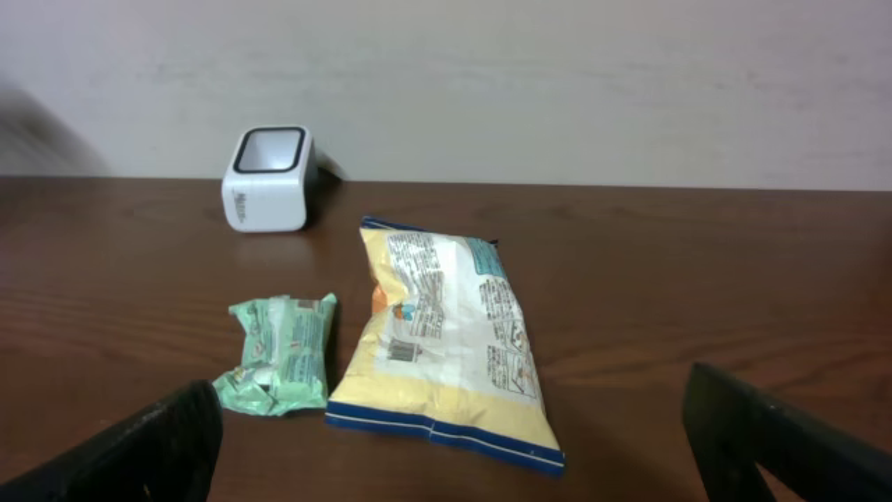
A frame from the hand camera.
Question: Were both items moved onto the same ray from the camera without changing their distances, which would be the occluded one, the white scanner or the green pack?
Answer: The white scanner.

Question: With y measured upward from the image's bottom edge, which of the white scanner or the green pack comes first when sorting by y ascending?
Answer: The green pack.

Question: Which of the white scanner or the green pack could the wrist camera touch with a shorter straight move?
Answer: The green pack.

